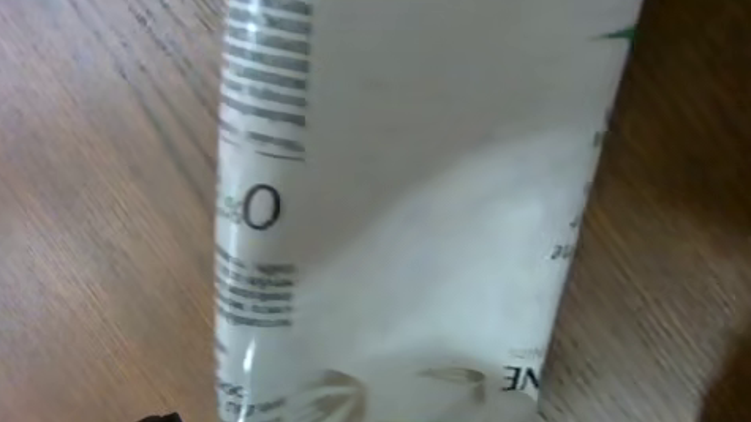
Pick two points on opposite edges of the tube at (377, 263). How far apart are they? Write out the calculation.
Actual size ≈ 5.3 cm
Edge pixels: (215, 263), (569, 263)
Size in pixels = 569 - 215 = 354 px
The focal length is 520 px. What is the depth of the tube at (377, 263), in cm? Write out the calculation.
Depth = focal length * actual size / size in pixels = 520 * 5.3 / 354 = 7.8 cm
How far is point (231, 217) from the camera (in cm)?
6.7
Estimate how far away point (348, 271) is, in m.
0.07
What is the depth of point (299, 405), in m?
0.08
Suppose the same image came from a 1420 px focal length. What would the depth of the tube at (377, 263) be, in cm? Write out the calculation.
Depth = focal length * actual size / size in pixels = 1420 * 5.3 / 354 = 21.3 cm
